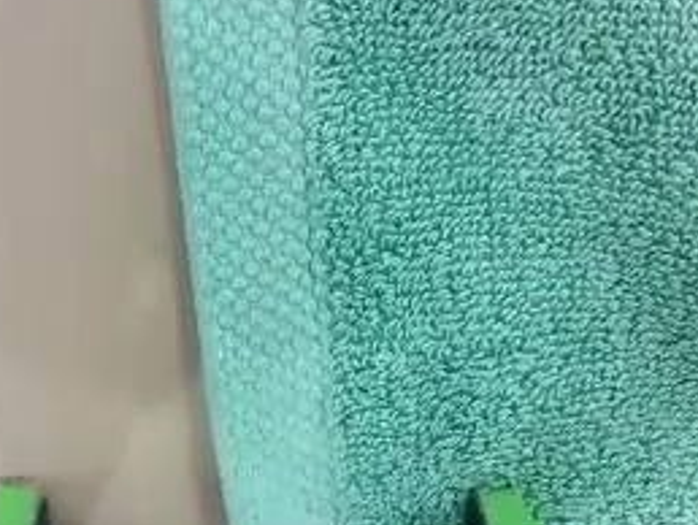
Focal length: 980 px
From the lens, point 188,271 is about 5.2 in away.
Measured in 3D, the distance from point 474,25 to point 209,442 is 2.8 in.
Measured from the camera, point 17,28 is 4.6 in away.
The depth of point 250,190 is 5.0 in.
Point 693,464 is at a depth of 6.0 in.
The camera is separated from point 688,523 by 6.2 in.
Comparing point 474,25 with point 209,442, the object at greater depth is point 209,442.
